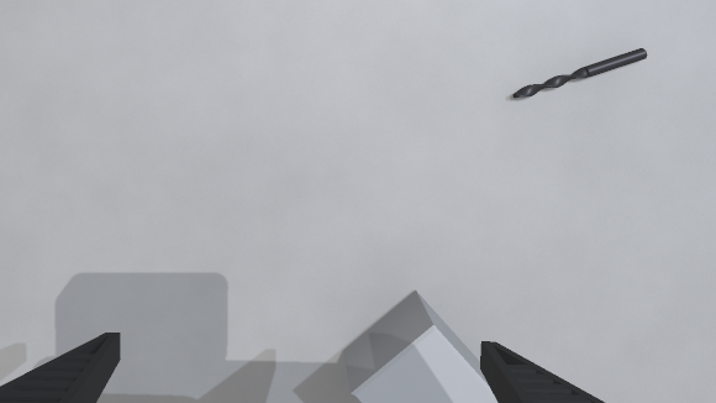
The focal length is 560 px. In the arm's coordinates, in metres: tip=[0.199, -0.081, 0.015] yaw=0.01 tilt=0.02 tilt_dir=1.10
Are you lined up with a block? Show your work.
Block: pixel (419, 375)
Spot straight below the gripper: (298, 242)
Offset right in the picture ≈ 0.048 m
Offset up in the picture ≈ -0.040 m
Picture right, in the arm's axes = (cos(yaw), sin(yaw)) = (cos(0.01), sin(0.01)) = (1.000, 0.010)
Picture up, in the arm's axes = (-sin(yaw), cos(yaw)) = (-0.010, 1.000)
Move = offset right · picture right + offset up · picture up = 0.048 · (1.000, 0.010) + (-0.040) · (-0.010, 1.000) = (0.048, -0.040) m
Target = tip + move = (0.199, -0.081) + (0.048, -0.040) = (0.247, -0.121) m
Distance to move = √(0.048² + (-0.040)²) = 0.062 m
Lined up (within 0.02 m)? 0.062 ≥ 0.02, so no
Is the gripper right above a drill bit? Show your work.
Drill bit: pixel (584, 72)
Spot straight below the gripper: (298, 242)
Offset right in the picture ≈ 0.121 m
Offset up in the picture ≈ 0.077 m
Picture right, in the arm's axes = (cos(yaw), sin(yaw)) = (cos(0.01), sin(0.01)) = (1.000, 0.010)
Picture up, in the arm's axes = (-sin(yaw), cos(yaw)) = (-0.010, 1.000)
Move = offset right · picture right + offset up · picture up = 0.121 · (1.000, 0.010) + 0.077 · (-0.010, 1.000) = (0.120, 0.078) m
Target = tip + move = (0.199, -0.081) + (0.120, 0.078) = (0.319, -0.003) m
Distance to move = √(0.120² + 0.078²) = 0.143 m
Lined up (within 0.02 m)? 0.143 ≥ 0.02, so no
